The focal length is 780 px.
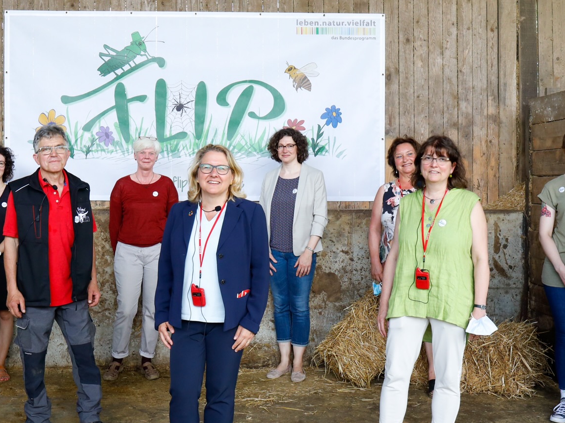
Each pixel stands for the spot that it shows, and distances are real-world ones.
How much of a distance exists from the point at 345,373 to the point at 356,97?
2058mm

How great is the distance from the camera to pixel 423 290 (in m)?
3.35

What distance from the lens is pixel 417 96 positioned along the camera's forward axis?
19.7 feet

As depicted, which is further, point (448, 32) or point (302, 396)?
point (448, 32)

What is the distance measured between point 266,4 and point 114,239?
2111mm

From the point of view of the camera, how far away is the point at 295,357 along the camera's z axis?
5216 millimetres

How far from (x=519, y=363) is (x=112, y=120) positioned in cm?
326

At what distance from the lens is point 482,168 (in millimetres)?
6049

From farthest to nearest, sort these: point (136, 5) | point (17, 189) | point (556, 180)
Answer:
point (136, 5) → point (556, 180) → point (17, 189)

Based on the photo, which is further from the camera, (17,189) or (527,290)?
(527,290)

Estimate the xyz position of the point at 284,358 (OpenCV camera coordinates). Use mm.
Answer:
(16, 997, 5276)

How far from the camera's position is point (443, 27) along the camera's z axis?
606 cm

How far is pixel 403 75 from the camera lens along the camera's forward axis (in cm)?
599

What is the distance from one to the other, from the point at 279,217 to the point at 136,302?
1.10 m

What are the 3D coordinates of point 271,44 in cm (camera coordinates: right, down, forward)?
(-9, -122, 586)

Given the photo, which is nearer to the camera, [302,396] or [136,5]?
[302,396]

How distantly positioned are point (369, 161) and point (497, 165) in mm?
977

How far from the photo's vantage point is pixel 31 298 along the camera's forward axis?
3.61 metres

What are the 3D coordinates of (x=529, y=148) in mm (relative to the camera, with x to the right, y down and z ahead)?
(1784, -450, 5883)

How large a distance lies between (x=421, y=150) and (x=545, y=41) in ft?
10.5

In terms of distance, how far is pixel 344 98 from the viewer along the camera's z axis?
5905mm

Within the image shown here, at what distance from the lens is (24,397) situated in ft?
15.2

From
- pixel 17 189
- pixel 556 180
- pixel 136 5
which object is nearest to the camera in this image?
pixel 17 189
